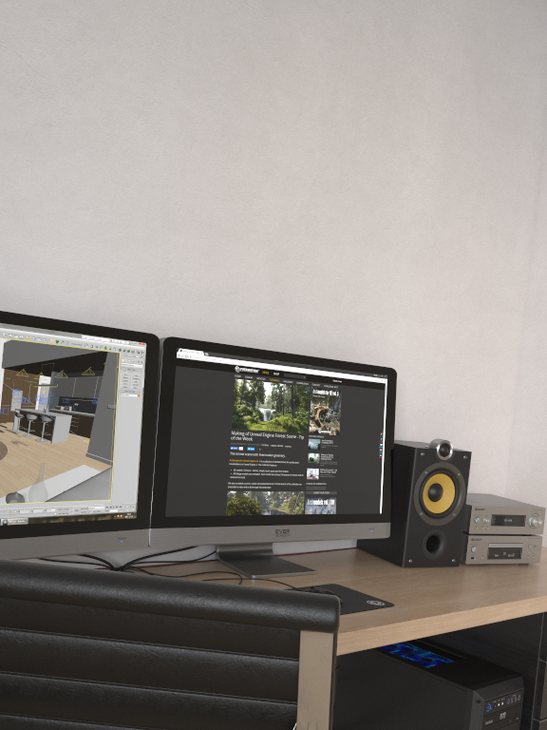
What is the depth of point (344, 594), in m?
1.843
